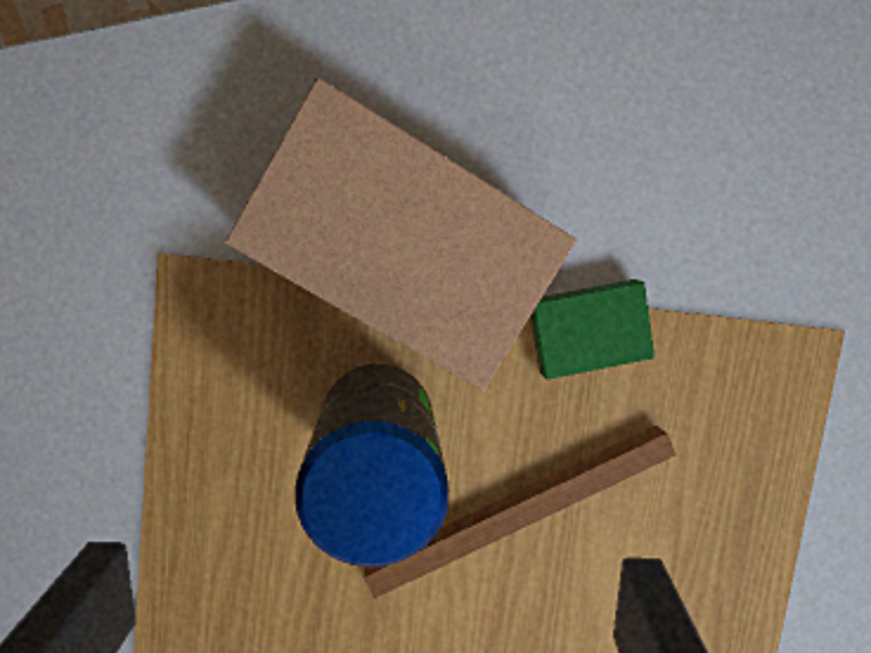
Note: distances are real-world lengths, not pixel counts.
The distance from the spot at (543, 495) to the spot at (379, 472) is 154 millimeters.
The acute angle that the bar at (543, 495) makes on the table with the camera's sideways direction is 25 degrees.
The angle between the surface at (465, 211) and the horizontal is 0 degrees.
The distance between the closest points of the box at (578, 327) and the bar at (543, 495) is 48 millimeters.
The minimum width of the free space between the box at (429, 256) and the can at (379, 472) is 21 millimeters.
